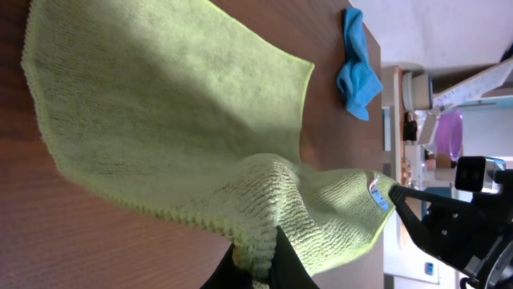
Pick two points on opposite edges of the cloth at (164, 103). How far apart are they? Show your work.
Actual size ≈ 29.1 cm
Endpoints: (27, 31), (385, 220)
Size in the image = √((385 - 27)² + (220 - 31)²) = 405 px
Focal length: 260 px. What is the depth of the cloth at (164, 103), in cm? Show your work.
Distance from the camera = focal length · actual size / size in the image = 260 · 29.1 / 405 = 18.7 cm
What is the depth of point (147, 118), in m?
0.188
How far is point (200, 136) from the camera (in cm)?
22.8
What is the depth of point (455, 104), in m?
1.540
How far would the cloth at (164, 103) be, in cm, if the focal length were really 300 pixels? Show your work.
Distance from the camera = focal length · actual size / size in the image = 300 · 29.1 / 405 = 21.6 cm
